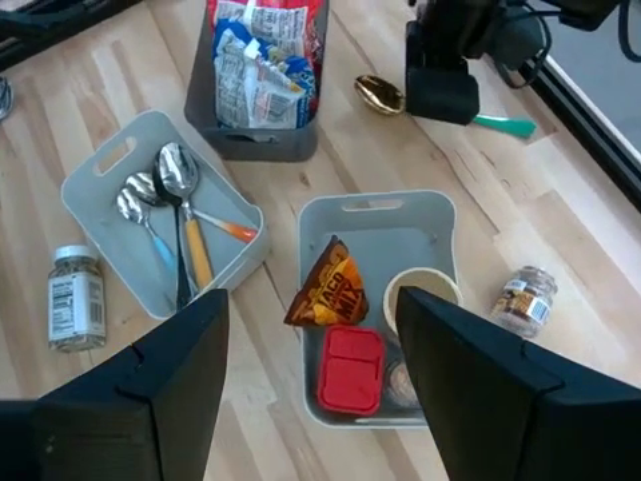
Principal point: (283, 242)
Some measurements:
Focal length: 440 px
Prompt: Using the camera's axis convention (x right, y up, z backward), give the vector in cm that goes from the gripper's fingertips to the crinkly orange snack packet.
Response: (3.0, -2.5, -26.3)

